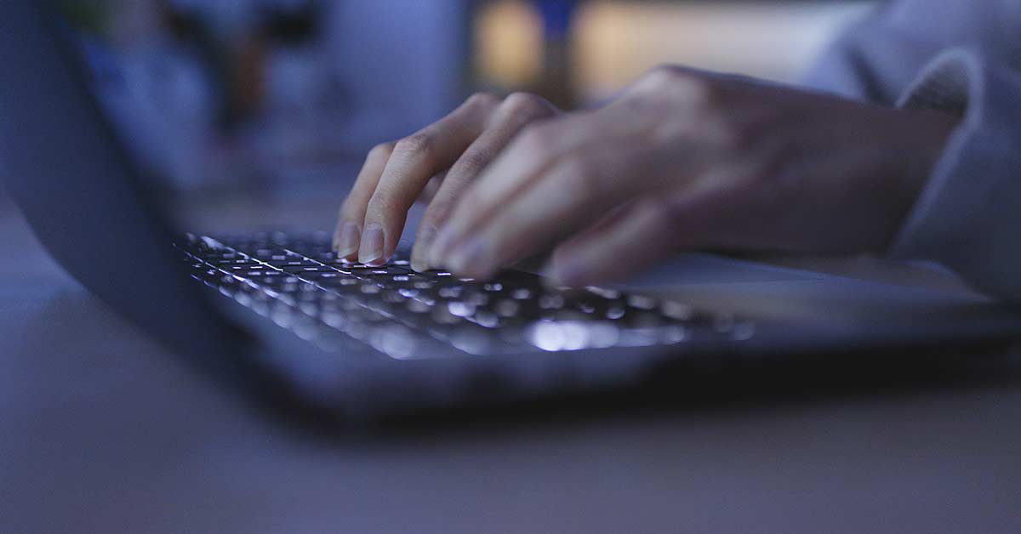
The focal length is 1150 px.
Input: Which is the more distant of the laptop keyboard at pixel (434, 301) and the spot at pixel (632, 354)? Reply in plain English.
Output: The laptop keyboard at pixel (434, 301) is deeper.
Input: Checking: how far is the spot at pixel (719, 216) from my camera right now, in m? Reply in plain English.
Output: 0.328 m.
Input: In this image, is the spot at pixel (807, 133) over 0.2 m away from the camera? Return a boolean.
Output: True
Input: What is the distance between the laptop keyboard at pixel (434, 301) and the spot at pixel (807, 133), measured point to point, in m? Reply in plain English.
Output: roughly 0.120 m
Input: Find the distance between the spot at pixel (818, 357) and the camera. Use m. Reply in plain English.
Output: Its depth is about 0.286 m.
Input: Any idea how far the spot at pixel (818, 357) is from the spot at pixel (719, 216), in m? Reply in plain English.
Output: approx 0.058 m
